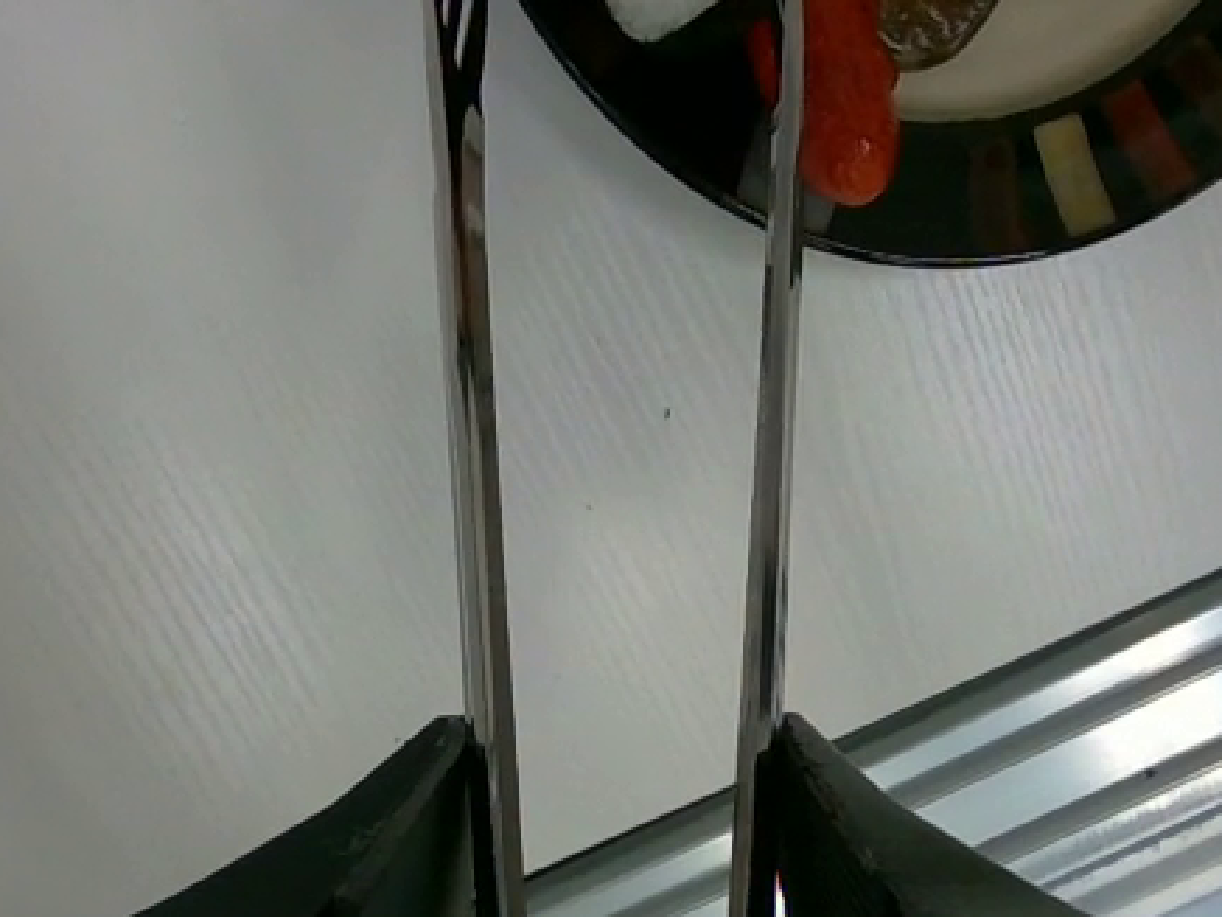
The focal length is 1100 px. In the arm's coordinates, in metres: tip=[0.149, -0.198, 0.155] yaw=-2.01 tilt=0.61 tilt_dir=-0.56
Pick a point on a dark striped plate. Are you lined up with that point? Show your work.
Dark striped plate: at (1041, 178)
Spot straight below the gripper: (578, 530)
Offset right in the picture ≈ 0.108 m
Offset up in the picture ≈ 0.085 m
Picture right, in the arm's axes = (cos(yaw), sin(yaw)) = (cos(-2.01), sin(-2.01)) = (-0.425, -0.905)
Picture up, in the arm's axes = (-sin(yaw), cos(yaw)) = (0.905, -0.425)
Move = offset right × picture right + offset up × picture up = 0.108 × (-0.425, -0.905) + 0.085 × (0.905, -0.425) = (0.031, -0.134) m
Goal = tip + move = (0.149, -0.198) + (0.031, -0.134) = (0.180, -0.332) m
Distance to move = √(0.031² + (-0.134)²) = 0.138 m
Lined up (within 0.02 m)? 0.138 ≥ 0.02, so no
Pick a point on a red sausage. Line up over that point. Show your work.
Red sausage: at (850, 68)
Spot straight below the gripper: (578, 530)
Offset right in the picture ≈ 0.055 m
Offset up in the picture ≈ 0.103 m
Picture right, in the arm's axes = (cos(yaw), sin(yaw)) = (cos(-2.01), sin(-2.01)) = (-0.425, -0.905)
Picture up, in the arm's axes = (-sin(yaw), cos(yaw)) = (0.905, -0.425)
Move = offset right × picture right + offset up × picture up = 0.055 × (-0.425, -0.905) + 0.103 × (0.905, -0.425) = (0.070, -0.094) m
Goal = tip + move = (0.149, -0.198) + (0.070, -0.094) = (0.219, -0.292) m
Distance to move = √(0.070² + (-0.094)²) = 0.117 m
Lined up already (within 0.02 m)? 0.117 ≥ 0.02, so no
